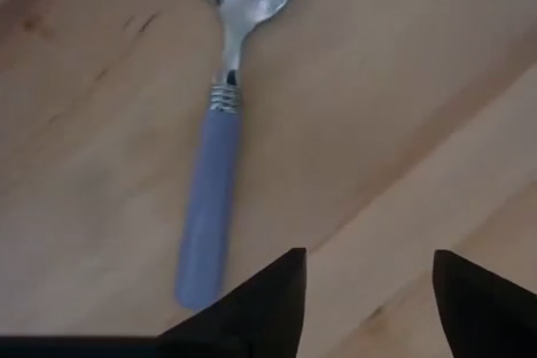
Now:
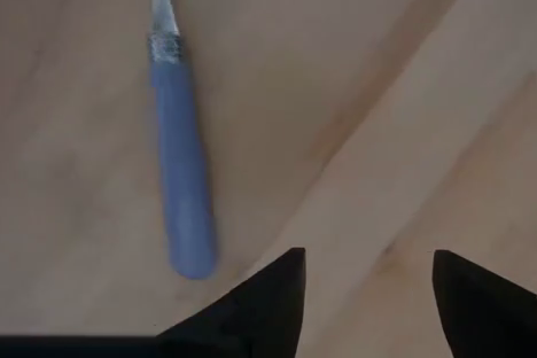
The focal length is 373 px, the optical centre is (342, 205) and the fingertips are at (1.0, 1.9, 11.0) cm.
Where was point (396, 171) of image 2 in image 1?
[403, 242]
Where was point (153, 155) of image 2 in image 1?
[184, 187]
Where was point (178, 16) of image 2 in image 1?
[242, 72]
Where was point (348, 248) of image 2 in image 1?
[344, 303]
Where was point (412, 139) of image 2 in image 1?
[424, 216]
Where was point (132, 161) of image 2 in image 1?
[162, 188]
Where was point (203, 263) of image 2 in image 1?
[204, 294]
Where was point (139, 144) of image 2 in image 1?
[174, 175]
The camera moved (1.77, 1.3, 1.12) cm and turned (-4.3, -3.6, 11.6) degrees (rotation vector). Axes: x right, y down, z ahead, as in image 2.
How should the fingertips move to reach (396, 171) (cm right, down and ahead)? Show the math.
Match in image 1: (403, 242)
Lens distortion: small
Without the rotation = (403, 242) rotated by (4.3, 3.6, -11.6) degrees = (430, 199)
Parallax in x = 430 - 396 = 34 px
Pixels from centre = 430 - 342 = 88 px
Depth = (focal length · move right - pixels from centre · move ahead) / parallax = (373 · 1.77 - 88 · 1.12) / 34 = (660.21 - 98.56) / 34 = 561.65 / 34 = 16.5 cm
Right of the camera = (x - centre x) · depth / focal length = (396 - 342) · 16.5 / 373 = 2.4 cm
Down from the camera = (y - centre y) · depth / focal length = (171 - 205) · 16.5 / 373 = -1.5 cm
From the fingertips = (right, down, depth) - fingertips = (2.4, -1.5, 16.5) - (1.0, 1.9, 11.0) = (1.4, -3.4, 5.5) cm
Would the fingertips close on that exact spot? no
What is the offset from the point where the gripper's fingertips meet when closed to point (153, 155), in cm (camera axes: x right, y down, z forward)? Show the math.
Match in image 1: (184, 187)
Lens distortion: small
Without the rotation = (184, 187) rotated by (4.3, 3.6, -11.6) degrees = (207, 189)
Parallax in x = 207 - 153 = 54 px
Pixels from centre = 207 - 342 = -135 px
Depth = (focal length · move right - pixels from centre · move ahead) / parallax = (373 · 1.77 - (-135) · 1.12) / 54 = (660.21 - (-151.2)) / 54 = 811.41 / 54 = 15.0 cm
Right of the camera = (x - centre x) · depth / focal length = (153 - 342) · 15.0 / 373 = -7.6 cm
Down from the camera = (y - centre y) · depth / focal length = (155 - 205) · 15.0 / 373 = -2.0 cm
From the fingertips = (right, down, depth) - fingertips = (-7.6, -2.0, 15.0) - (1.0, 1.9, 11.0) = (-8.6, -3.9, 4.0) cm
Would the fingertips close on that exact spot? no
